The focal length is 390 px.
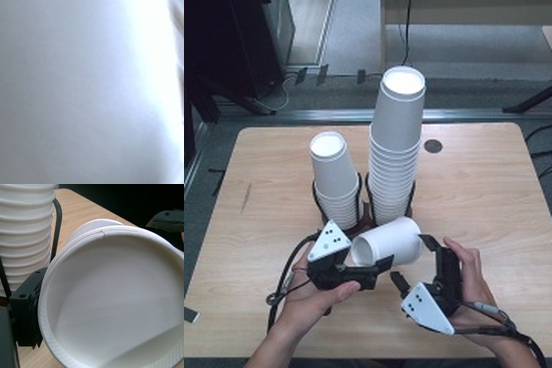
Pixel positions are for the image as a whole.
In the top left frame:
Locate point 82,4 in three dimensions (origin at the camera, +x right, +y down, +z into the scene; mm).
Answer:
(-2, -15, 68)

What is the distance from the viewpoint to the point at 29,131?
7.2 centimetres

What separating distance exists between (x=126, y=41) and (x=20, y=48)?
0.067 feet

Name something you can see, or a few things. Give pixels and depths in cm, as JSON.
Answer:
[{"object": "cup", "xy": [27, 57], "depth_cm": 6.8}]

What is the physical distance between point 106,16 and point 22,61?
0.017 m

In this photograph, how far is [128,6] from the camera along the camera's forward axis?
0.242 ft

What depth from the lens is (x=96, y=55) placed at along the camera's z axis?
72 millimetres

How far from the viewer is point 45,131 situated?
0.073m

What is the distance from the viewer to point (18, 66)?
68 millimetres

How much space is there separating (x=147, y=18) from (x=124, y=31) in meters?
0.016

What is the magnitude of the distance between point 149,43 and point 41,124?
0.033m

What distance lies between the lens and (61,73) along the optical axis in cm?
7.0

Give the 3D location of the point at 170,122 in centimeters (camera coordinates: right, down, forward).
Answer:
(1.7, 0.7, 9.0)

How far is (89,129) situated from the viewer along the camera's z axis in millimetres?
75

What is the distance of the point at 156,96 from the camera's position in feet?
0.277
